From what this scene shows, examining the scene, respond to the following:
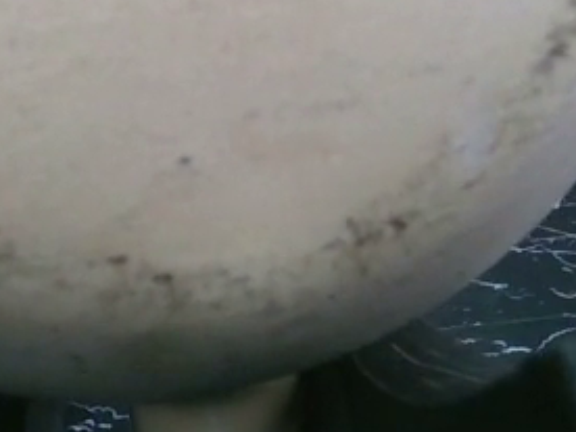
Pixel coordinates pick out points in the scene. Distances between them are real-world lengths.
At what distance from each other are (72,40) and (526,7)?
0.117 ft

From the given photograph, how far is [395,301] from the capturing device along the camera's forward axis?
80 mm

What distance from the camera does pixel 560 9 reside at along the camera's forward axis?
67mm

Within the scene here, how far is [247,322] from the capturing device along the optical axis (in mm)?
75

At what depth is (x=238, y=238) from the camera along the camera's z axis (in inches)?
2.74

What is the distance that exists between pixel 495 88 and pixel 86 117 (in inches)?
1.31

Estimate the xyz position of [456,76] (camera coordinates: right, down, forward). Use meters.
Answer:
(0.013, -0.011, 0.067)

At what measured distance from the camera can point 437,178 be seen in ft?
0.235

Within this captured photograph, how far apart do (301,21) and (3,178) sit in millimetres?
26

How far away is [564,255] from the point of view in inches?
24.63

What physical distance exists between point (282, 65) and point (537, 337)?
22.05 inches

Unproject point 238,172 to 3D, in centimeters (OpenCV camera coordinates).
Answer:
(-0.4, -0.4, 6.7)

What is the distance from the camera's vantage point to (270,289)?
0.073m

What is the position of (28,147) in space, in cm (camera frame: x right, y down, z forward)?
(-2.0, -0.5, 6.2)

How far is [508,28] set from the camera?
2.59 inches

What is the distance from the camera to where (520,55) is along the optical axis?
0.222 feet

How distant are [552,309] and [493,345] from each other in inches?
2.07

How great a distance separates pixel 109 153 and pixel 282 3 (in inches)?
0.70
